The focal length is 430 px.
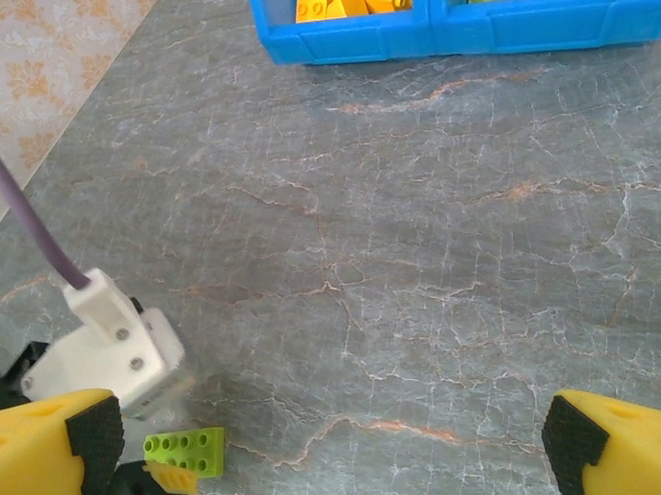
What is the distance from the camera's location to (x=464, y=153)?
1.051 feet

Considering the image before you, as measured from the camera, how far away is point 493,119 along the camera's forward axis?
32.2cm

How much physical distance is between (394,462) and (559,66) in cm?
30.4

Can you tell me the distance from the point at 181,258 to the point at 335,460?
0.220m

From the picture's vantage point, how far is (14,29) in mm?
537

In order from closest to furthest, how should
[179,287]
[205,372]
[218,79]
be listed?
[205,372]
[179,287]
[218,79]

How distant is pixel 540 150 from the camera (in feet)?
0.979

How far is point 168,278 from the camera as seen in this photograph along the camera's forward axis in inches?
15.14

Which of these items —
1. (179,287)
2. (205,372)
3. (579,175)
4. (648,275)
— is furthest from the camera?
(179,287)

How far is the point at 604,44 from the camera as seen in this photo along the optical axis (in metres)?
0.284

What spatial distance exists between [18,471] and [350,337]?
0.805 ft

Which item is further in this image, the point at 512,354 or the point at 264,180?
the point at 264,180

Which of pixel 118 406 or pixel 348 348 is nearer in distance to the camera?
pixel 118 406

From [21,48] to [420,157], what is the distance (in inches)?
21.63

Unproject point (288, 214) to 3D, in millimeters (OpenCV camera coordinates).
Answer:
(-35, -28, 360)

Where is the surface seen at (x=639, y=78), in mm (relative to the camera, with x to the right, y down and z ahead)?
(213, -116, 292)

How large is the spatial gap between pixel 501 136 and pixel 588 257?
10.8 centimetres

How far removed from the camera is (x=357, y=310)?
1.003 feet

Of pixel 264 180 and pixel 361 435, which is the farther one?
pixel 264 180

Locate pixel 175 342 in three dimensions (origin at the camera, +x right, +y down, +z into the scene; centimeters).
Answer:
(-7.4, 4.5, 20.3)

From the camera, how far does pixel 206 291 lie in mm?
362

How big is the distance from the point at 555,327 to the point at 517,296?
2.8 centimetres

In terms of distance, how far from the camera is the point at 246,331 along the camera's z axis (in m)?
0.334
